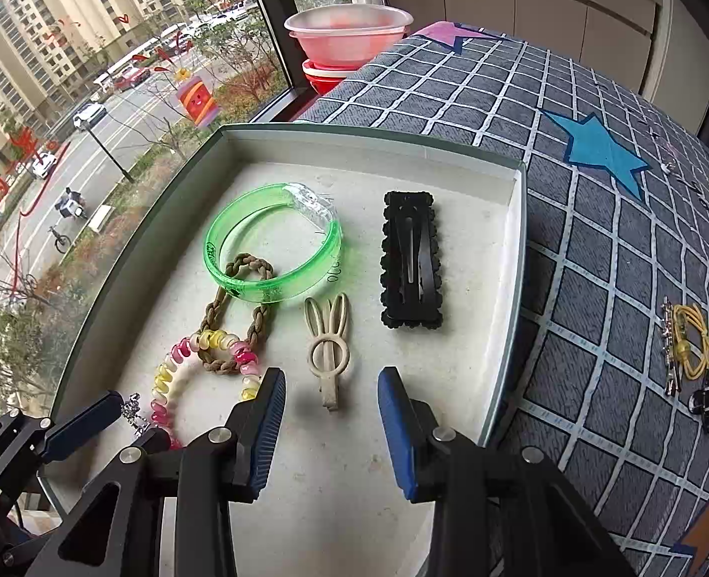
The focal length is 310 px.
The camera is separated from the checked cloth at (588, 239) by 150 millimetres.
The estimated depth of the beige rabbit-ear clip at (328, 354) from the camera is 135 millimetres.
distance from the beige rabbit-ear clip at (328, 354) to the checked cloth at (588, 239) is roughly 171 millimetres
The z-distance from the camera to the shallow grey tray at (513, 269) is 121 millimetres.
Relative to the camera, the point at (140, 119) sits at a depth of 584 millimetres.
The camera sees the black scalloped hair clip at (411, 264) at a depth of 146 millimetres.
Looking through the camera, the point at (490, 288) is about 143 millimetres away.
Depth-wise, of the point at (130, 470) and the point at (511, 113), the nearer is the point at (130, 470).
